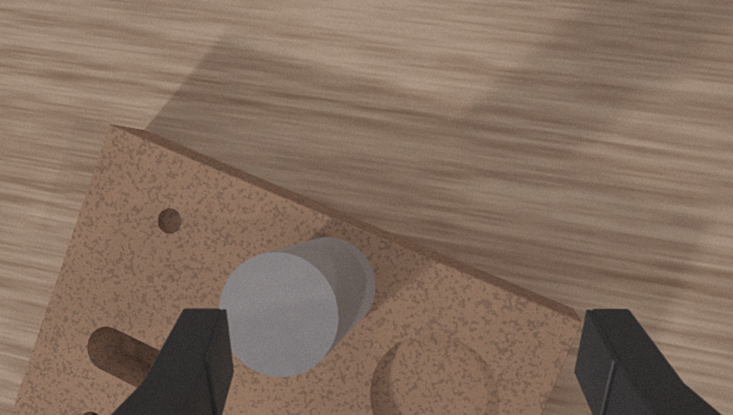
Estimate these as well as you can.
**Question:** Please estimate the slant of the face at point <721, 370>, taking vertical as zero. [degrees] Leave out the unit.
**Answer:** 90

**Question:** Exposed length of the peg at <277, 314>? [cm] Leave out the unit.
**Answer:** 6.3

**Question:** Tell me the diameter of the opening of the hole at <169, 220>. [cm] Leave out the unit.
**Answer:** 1.1

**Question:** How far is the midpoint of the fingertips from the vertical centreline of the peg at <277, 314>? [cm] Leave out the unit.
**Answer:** 4.6

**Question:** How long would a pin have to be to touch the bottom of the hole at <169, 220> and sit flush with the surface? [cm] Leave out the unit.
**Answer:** 0.5

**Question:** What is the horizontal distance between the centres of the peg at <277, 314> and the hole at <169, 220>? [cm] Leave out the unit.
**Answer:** 7.7

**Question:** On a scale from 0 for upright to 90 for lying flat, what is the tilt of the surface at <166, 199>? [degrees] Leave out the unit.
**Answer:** 90

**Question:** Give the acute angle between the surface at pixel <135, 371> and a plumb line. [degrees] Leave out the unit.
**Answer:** 0

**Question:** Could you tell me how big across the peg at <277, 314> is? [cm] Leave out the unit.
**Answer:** 4.0

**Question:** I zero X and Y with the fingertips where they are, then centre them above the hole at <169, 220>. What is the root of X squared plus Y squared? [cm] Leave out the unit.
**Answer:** 12.0

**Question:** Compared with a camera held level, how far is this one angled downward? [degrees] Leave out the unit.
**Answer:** 78

